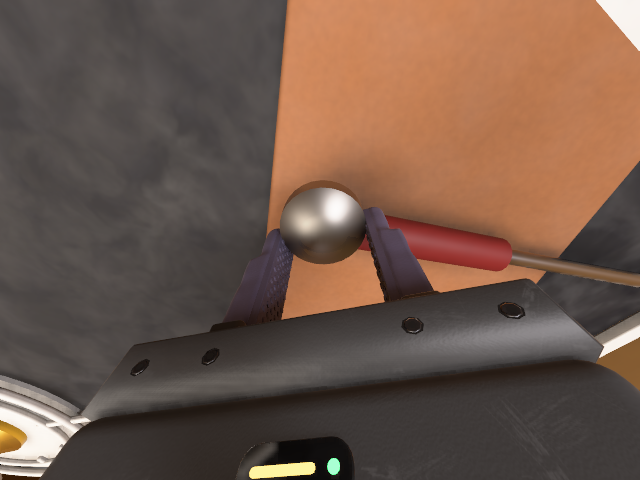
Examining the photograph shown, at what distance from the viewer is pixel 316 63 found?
13.8 centimetres

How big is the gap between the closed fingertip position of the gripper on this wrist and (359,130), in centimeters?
6.7

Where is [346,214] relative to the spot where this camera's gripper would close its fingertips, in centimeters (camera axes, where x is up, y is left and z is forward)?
(0.8, -1.0, -2.5)

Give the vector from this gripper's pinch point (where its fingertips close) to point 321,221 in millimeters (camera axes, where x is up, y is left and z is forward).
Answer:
(5, 3, -27)

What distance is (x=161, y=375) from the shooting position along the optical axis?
63mm

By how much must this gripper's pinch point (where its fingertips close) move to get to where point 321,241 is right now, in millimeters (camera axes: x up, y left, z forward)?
(-5, 3, -22)

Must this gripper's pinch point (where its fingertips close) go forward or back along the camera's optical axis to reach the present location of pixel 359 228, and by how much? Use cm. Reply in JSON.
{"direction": "back", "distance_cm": 1.9}

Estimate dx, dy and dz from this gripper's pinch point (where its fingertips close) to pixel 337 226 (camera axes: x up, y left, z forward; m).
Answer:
(0.002, -0.005, -0.025)

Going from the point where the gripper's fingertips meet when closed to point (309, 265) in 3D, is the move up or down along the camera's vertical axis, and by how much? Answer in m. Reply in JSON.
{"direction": "down", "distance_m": 0.026}

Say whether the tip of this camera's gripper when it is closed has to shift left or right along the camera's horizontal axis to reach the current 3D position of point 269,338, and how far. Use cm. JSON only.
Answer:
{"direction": "left", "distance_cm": 1.7}

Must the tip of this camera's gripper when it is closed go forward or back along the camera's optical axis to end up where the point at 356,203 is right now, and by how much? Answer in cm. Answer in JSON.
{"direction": "back", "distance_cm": 2.3}

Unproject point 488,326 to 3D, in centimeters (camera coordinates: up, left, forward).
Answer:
(-1.8, -3.5, 5.2)

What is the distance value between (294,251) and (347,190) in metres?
0.045

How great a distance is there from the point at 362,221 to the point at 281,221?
4.4cm

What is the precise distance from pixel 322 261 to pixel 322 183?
4.4 cm

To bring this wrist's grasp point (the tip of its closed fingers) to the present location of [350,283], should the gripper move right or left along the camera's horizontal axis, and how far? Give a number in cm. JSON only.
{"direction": "right", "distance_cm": 2.3}

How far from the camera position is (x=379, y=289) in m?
0.225

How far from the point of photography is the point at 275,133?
0.161m

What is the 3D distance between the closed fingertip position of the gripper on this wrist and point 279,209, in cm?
5.0

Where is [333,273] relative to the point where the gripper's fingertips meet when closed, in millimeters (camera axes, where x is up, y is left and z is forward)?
(-34, -8, 63)
